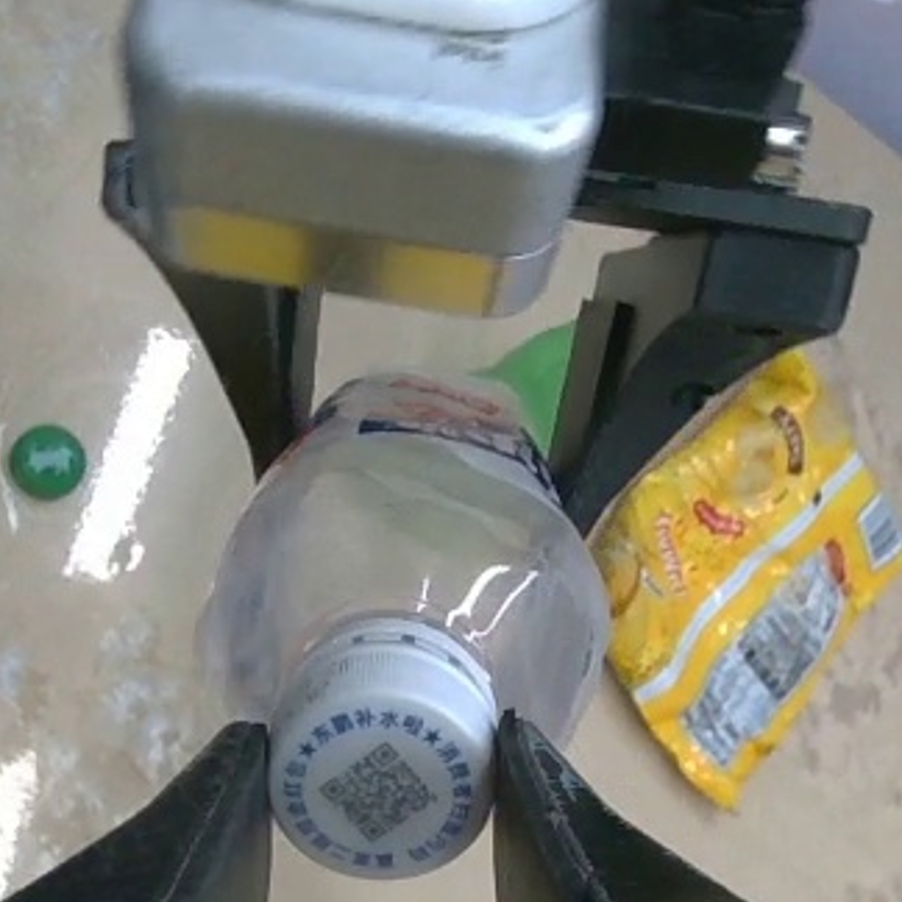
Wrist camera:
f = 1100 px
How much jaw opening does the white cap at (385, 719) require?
around 2.9 centimeters

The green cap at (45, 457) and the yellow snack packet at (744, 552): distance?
around 38.4 centimeters

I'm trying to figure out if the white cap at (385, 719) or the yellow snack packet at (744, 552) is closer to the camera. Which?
the white cap

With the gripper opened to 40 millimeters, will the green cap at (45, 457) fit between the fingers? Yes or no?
yes

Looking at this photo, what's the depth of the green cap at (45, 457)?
around 44.9 centimeters

